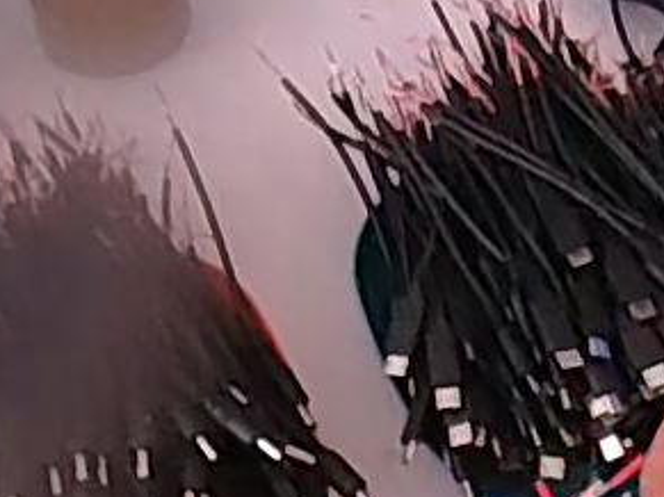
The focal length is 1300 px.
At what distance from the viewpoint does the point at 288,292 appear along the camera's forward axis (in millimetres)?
432

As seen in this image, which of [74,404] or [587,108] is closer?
[74,404]

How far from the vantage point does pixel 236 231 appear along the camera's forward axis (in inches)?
17.39

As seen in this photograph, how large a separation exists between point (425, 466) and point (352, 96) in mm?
142

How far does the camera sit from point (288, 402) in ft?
1.33

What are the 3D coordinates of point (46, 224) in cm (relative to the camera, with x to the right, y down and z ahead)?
(-8.9, -0.8, 40.8)

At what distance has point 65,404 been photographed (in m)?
0.36

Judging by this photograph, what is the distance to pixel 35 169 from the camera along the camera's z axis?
0.42 meters

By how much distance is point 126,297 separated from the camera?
1.303ft

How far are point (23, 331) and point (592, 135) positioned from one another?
19.4cm

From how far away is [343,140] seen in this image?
461 millimetres

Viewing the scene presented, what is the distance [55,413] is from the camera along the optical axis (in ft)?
1.17

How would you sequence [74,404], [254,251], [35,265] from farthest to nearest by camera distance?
1. [254,251]
2. [35,265]
3. [74,404]

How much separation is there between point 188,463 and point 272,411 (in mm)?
42

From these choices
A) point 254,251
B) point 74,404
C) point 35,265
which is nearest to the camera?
point 74,404

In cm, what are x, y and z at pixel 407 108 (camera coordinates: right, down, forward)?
(2.6, -4.8, 44.9)

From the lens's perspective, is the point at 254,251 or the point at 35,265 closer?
the point at 35,265

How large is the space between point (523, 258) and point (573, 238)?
1.6 centimetres

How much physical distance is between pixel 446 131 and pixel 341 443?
11.2cm

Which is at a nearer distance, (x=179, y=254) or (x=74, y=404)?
(x=74, y=404)

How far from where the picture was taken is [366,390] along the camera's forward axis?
1.347 feet

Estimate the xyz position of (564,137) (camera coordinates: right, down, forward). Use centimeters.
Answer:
(7.6, -3.6, 42.9)

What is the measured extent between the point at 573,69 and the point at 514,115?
0.109 feet
